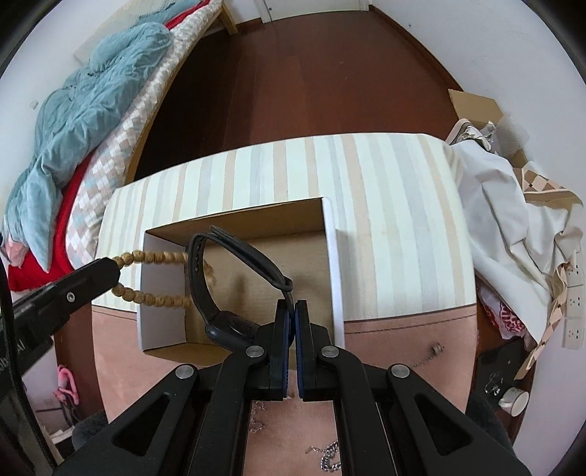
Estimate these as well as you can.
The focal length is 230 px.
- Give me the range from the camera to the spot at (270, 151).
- 26.1 cm
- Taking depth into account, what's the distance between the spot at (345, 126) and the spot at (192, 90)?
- 103.4 cm
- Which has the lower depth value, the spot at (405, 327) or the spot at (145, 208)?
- the spot at (405, 327)
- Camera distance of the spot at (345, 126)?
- 76.5 cm
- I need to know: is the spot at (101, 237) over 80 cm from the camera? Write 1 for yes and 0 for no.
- 0
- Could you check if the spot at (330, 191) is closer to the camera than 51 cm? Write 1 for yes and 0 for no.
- 1
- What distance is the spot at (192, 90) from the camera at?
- 106.7 cm
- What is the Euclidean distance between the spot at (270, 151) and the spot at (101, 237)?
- 35.3 cm
